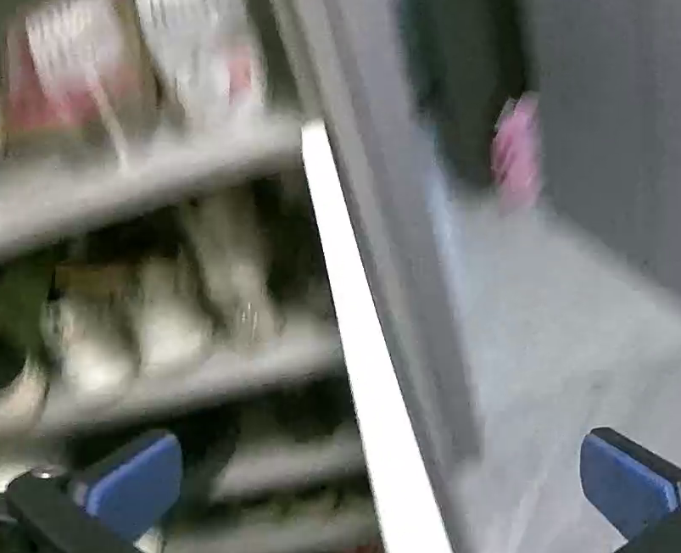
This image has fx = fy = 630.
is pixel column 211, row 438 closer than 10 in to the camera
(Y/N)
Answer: N
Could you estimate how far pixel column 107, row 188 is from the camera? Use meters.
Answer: I'd say 0.501 m.
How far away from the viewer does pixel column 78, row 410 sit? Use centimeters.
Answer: Estimated at 65.6 cm.
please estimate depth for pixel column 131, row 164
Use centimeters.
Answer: Close to 51.7 cm.
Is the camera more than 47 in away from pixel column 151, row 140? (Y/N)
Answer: N
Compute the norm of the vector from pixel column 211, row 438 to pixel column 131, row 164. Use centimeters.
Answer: Somewhere around 38.1 cm.
